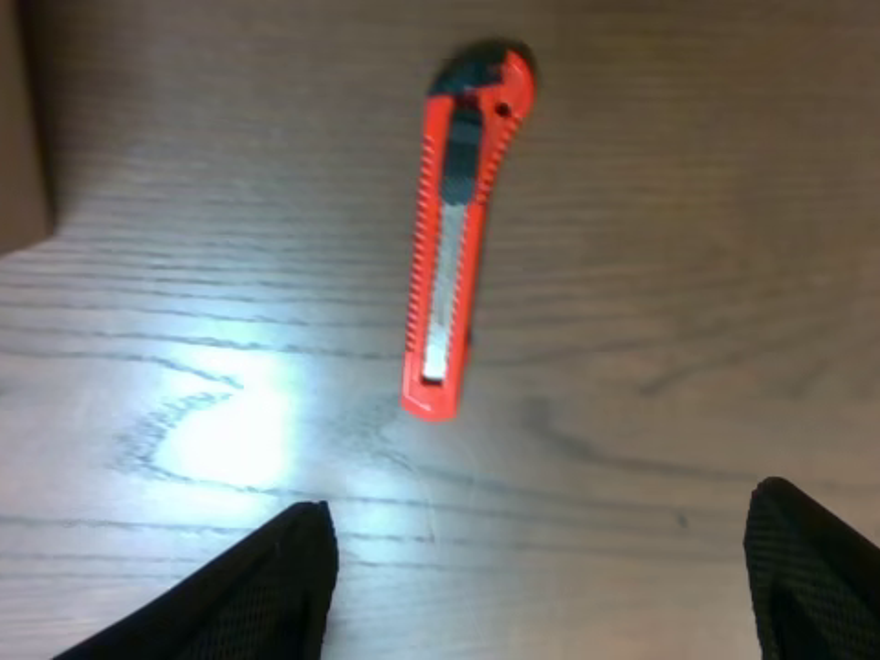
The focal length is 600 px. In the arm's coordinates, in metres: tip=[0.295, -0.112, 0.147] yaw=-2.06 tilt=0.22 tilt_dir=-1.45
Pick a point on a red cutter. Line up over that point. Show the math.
Red cutter: at (483, 88)
Going straight down, the gripper lands at: (451, 302)
Error right in the image ≈ 0.014 m
Error up in the image ≈ 0.079 m
Image right, in the arm's axes = (cos(yaw), sin(yaw)) = (cos(-2.06), sin(-2.06)) = (-0.470, -0.883)
Image up, in the arm's axes = (-sin(yaw), cos(yaw)) = (0.883, -0.470)
Move = error right × image right + error up × image up = 0.014 × (-0.470, -0.883) + 0.079 × (0.883, -0.470) = (0.063, -0.049) m
New position = tip + move = (0.295, -0.112) + (0.063, -0.049) = (0.358, -0.161) m
Distance to move = √(0.063² + (-0.049)²) = 0.080 m
Lined up before the move (within 0.02 m)? 0.080 ≥ 0.02, so no
